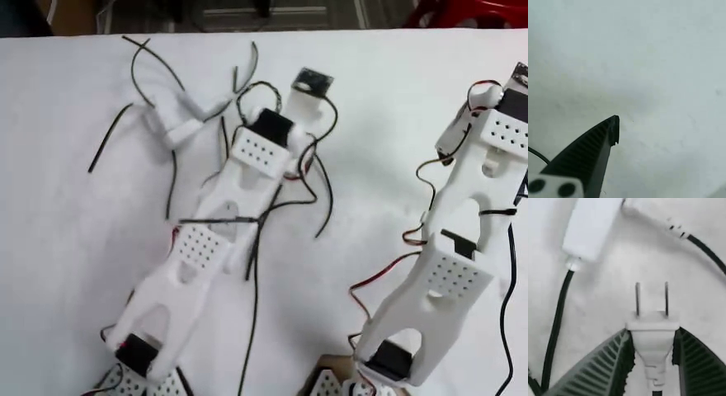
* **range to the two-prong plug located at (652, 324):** 11.9 centimetres
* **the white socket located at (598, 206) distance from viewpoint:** 12.0 centimetres
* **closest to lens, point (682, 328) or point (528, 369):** Point (682, 328)
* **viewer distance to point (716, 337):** 15.9 centimetres
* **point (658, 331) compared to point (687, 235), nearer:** Point (658, 331)
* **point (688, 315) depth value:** 15.7 centimetres
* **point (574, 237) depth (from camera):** 12.3 centimetres
